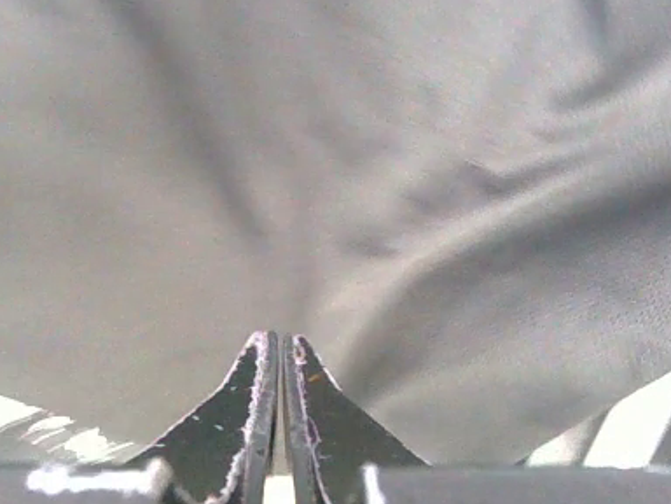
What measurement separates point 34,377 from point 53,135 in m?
0.100

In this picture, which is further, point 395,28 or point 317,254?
point 317,254

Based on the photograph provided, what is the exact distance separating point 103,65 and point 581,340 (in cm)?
17.3

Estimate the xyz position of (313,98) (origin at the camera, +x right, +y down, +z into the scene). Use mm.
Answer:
(-7, -44, 200)

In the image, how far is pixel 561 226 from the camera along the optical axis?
21.6 cm

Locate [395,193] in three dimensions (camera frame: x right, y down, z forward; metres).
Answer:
(0.018, -0.018, 0.212)

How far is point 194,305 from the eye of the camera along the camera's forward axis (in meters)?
0.231

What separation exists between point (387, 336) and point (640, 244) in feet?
0.275

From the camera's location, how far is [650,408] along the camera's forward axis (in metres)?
0.285

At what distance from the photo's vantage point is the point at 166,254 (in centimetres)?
22.4

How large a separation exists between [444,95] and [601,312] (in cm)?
8.9

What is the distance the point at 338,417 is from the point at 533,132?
0.438 feet

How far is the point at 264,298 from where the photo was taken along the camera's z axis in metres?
0.228

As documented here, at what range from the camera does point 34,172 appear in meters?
0.211

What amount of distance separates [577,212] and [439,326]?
56mm

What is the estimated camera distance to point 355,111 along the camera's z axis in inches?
7.94

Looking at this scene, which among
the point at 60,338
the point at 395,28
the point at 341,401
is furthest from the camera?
the point at 60,338

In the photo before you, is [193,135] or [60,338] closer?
[193,135]

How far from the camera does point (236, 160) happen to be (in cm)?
20.8

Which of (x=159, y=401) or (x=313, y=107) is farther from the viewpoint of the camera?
(x=159, y=401)

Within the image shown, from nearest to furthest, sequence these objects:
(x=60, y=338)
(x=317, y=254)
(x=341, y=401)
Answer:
(x=341, y=401) → (x=317, y=254) → (x=60, y=338)

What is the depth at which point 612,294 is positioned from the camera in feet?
0.741

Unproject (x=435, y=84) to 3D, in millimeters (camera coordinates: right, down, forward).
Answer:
(28, -48, 199)
